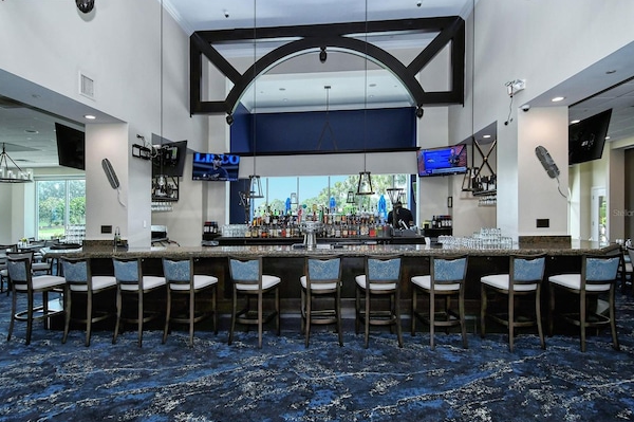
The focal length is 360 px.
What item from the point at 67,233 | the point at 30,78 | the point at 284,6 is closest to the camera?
the point at 30,78

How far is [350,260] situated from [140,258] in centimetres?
261

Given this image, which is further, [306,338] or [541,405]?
[306,338]

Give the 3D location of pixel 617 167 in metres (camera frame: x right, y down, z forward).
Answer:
(8.43, -1.21, 10.22)

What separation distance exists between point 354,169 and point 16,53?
6.14m

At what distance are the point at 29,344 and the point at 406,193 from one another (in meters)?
9.36

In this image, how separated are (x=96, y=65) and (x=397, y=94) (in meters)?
7.83

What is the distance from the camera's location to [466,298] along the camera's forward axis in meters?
4.72

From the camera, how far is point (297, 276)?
4837mm

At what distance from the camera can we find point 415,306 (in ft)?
14.6

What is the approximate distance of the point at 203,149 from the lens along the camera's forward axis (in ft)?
27.4

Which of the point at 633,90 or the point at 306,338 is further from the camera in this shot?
the point at 633,90

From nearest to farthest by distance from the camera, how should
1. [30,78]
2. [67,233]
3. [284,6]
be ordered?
[30,78], [284,6], [67,233]

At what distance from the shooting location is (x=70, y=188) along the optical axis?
13999 mm

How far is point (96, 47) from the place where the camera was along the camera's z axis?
4.80m

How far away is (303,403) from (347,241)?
169 inches

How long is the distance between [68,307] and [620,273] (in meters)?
9.64

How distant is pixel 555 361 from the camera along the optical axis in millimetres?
3655

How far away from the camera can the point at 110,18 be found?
16.7 ft

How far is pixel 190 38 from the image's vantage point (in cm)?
738

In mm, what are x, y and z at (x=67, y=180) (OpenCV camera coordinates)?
(-9749, -1191, 13961)

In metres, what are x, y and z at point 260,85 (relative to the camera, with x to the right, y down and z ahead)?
(-1.49, -3.31, 9.51)

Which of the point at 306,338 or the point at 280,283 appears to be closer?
the point at 306,338
